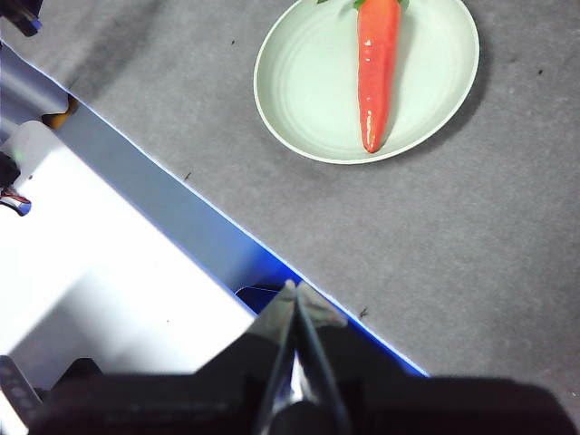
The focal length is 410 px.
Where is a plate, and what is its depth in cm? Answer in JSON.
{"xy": [308, 82], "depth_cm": 40.1}
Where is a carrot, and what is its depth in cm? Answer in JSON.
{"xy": [378, 68], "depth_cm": 34.9}
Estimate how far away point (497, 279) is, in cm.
30.4
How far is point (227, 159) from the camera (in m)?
0.404
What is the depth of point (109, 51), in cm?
49.7
